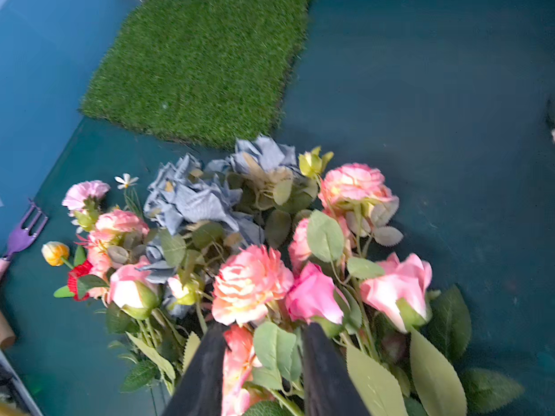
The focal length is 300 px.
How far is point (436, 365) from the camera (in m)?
0.241
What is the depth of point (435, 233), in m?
0.313
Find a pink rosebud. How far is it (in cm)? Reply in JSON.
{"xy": [405, 281], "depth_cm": 26.5}
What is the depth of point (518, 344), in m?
0.257
